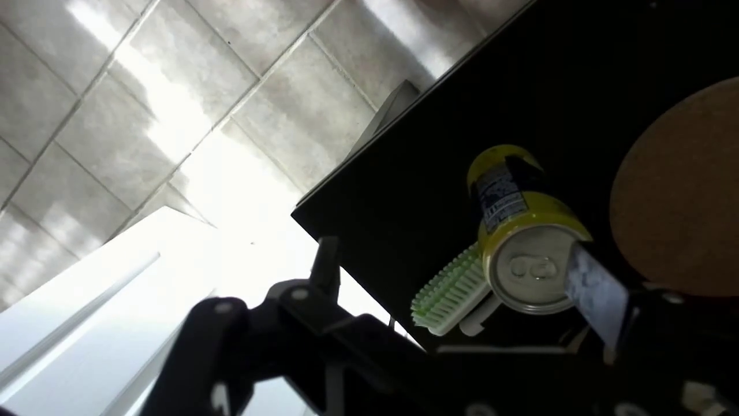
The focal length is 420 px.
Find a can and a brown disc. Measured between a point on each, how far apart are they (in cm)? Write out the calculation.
Can: at (529, 230), depth ≈ 21.1 cm
Brown disc: at (676, 185), depth ≈ 32.0 cm
Difference in the image plane ≈ 15.4 cm
Depth difference = 32.0 - 21.1 = 10.9 cm
Distance = sqrt(difference in the image plane^2 + depth difference^2) = sqrt(15.4^2 + 10.9^2) = 18.9 cm
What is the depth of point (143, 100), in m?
1.128
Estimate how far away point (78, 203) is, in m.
1.295
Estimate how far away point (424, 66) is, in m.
0.989
